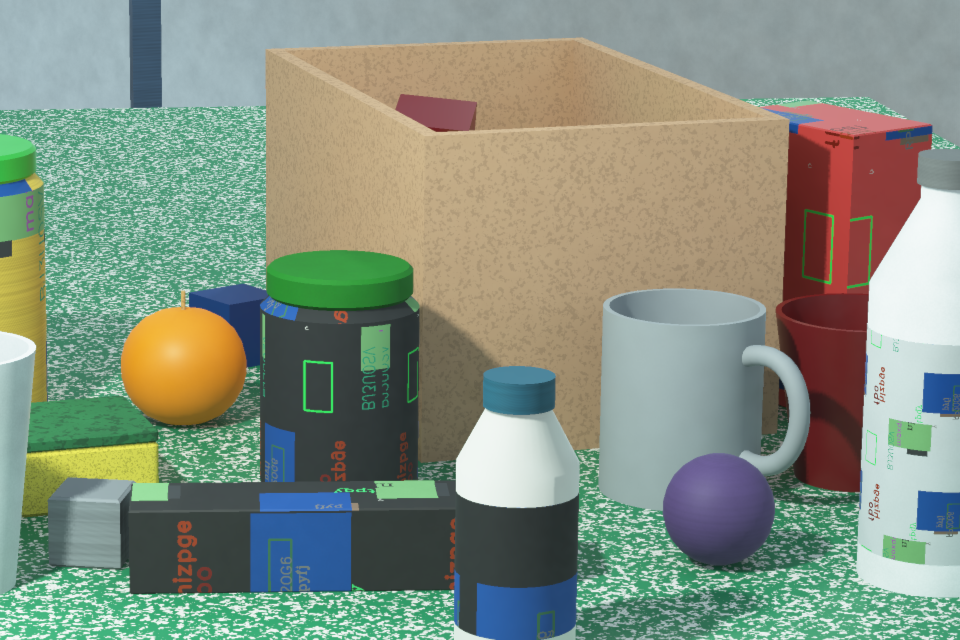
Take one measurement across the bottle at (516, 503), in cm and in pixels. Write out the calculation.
Physical span ≈ 5.1 cm
Endpoints: (455, 502), (578, 504)
Span in pixels = √((578 − 455)² + (504 − 502)²) = 123 px
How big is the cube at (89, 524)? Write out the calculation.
Physical span ≈ 4.3 cm
Endpoints: (87, 567), (92, 478)
Span in pixels = √((92 − 87)² + (567 − 478)²) = 89 px
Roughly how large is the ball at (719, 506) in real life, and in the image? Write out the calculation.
Physical span ≈ 5.1 cm
Endpoints: (719, 453), (719, 565)
Span in pixels = 565 − 453 = 112 px
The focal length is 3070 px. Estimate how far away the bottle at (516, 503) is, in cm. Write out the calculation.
Depth = focal length × physical span / span in pixels = 3070 × 5.1 / 123 = 127.3 cm
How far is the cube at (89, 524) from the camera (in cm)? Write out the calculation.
Depth = focal length × physical span / span in pixels = 3070 × 4.3 / 89 = 148.3 cm
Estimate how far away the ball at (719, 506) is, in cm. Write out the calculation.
Depth = focal length × physical span / span in pixels = 3070 × 5.1 / 112 = 139.8 cm
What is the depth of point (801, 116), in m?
1.676
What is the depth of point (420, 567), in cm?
137.3
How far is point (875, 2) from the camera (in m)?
5.500
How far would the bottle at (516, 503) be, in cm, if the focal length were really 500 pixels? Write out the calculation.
Depth = focal length × physical span / span in pixels = 500 × 5.1 / 123 = 20.7 cm
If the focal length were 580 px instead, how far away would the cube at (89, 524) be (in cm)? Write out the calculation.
Depth = focal length × physical span / span in pixels = 580 × 4.3 / 89 = 28.0 cm
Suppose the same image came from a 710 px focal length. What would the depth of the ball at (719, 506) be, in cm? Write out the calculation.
Depth = focal length × physical span / span in pixels = 710 × 5.1 / 112 = 32.3 cm
